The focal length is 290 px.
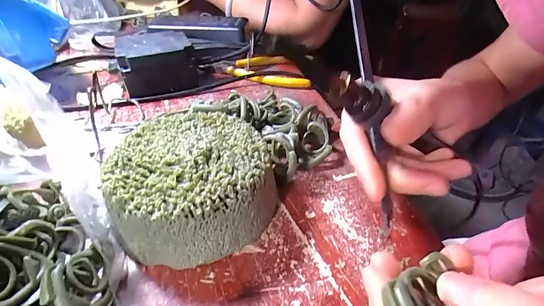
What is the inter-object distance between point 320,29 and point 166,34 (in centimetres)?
24.8

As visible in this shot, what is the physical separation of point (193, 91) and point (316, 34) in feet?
0.827

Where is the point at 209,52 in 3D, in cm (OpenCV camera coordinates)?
(-7.3, -11.8, 34.5)

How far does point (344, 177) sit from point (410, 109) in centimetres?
9.1

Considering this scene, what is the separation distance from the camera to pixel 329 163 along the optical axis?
242 mm

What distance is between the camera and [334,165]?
0.784 feet

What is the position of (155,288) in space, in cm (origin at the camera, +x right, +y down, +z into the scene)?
(-6.4, 7.4, 16.1)

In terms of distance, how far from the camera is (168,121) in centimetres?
20.6

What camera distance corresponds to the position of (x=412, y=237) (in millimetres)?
182

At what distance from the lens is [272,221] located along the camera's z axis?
0.641ft

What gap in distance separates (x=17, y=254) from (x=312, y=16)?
45.6 centimetres

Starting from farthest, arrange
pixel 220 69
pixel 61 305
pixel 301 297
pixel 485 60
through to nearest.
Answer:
pixel 220 69, pixel 485 60, pixel 301 297, pixel 61 305

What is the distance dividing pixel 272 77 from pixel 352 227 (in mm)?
215

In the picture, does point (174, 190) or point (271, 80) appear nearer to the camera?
point (174, 190)

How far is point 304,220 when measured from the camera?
0.196 meters

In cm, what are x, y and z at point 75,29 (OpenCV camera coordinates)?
(-30.4, -19.2, 45.5)

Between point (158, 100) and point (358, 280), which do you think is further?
point (158, 100)

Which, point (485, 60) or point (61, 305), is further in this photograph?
point (485, 60)

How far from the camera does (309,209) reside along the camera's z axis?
0.203 m

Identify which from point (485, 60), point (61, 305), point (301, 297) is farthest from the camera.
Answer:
point (485, 60)

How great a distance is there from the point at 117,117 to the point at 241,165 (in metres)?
0.194

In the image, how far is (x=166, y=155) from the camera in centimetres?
17.9

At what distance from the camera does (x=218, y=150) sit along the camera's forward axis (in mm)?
185
